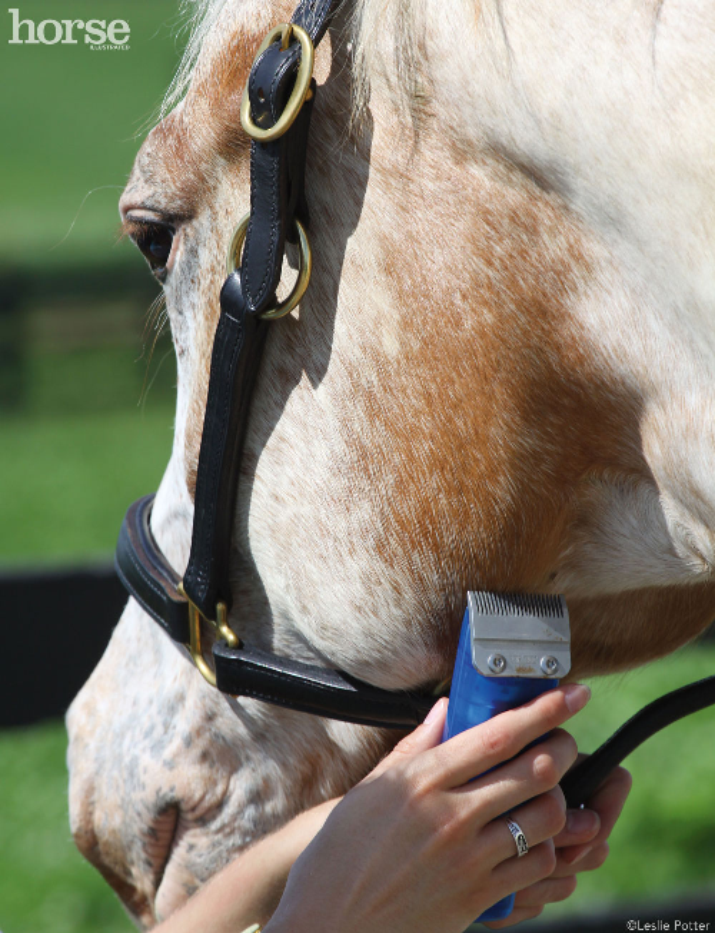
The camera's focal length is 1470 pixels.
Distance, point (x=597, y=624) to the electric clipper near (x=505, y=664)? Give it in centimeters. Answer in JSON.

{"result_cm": 11.4}

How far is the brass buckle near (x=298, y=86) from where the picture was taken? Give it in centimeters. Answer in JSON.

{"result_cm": 74.7}

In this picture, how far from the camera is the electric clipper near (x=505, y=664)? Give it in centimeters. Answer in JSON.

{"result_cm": 75.5}

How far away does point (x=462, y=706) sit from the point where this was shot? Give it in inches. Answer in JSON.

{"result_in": 30.3}

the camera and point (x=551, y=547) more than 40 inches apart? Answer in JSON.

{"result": false}

